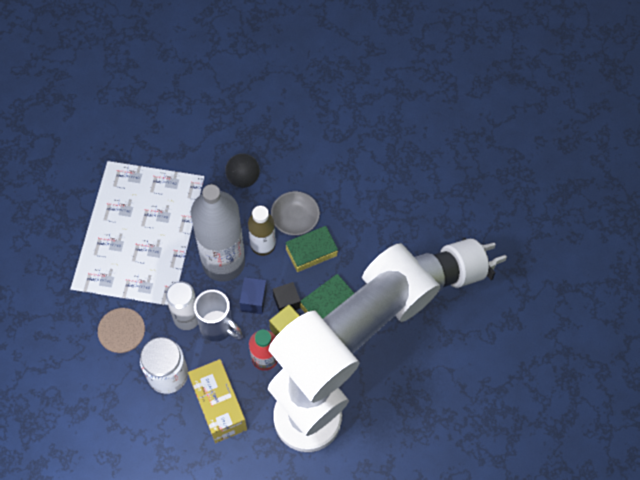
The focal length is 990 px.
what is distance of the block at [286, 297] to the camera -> That's 1.94 metres.
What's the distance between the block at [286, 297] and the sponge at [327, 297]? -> Looks like 0.08 metres.
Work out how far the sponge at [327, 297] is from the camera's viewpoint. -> 1.95 metres from the camera.
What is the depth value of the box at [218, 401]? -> 1.81 metres, roughly.
